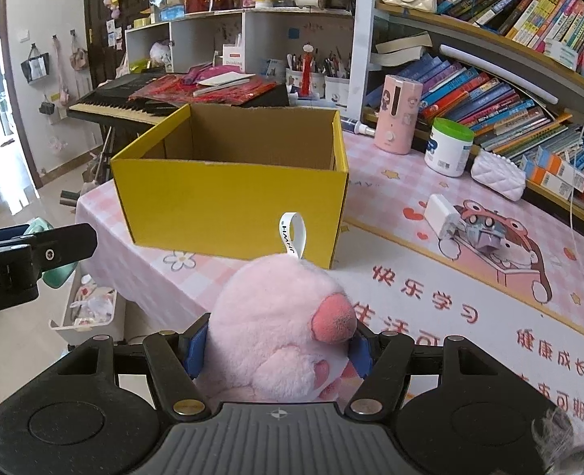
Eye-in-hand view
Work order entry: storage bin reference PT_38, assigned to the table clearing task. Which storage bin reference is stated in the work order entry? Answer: The reference is PT_38.
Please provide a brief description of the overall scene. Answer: The photograph shows an indoor workspace in which a black gripper is positioned at a plush item above a table with a patterned covering. A large open box stands on the table, along with several smaller items. Shelves filled with books and a keyboard instrument are visible in the background.
How far is the printed mat at x=469, y=310 from where the picture was taken? Answer: Depth: 300 mm.
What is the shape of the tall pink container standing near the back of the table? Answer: The container is cylindrical.
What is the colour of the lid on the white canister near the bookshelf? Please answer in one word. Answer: Green
